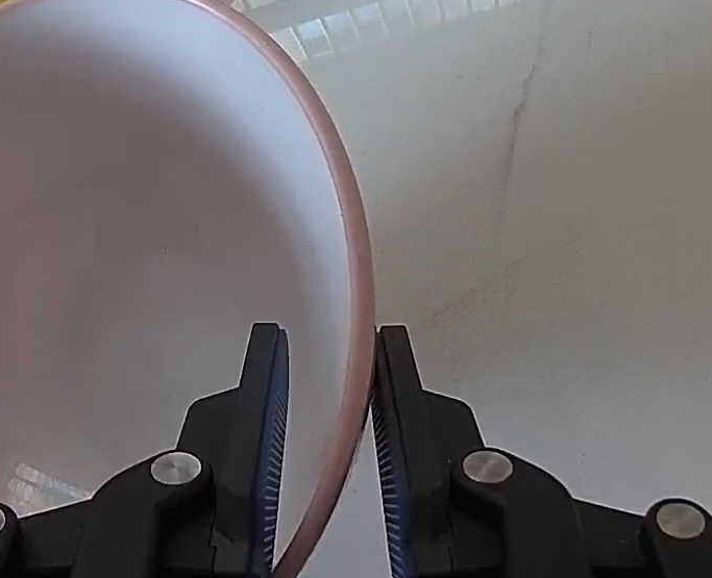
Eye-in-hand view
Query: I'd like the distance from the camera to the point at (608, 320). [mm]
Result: 180 mm.
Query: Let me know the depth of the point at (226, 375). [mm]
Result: 166 mm.
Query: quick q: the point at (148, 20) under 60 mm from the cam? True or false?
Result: False.
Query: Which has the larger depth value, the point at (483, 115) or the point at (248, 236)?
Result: The point at (483, 115).
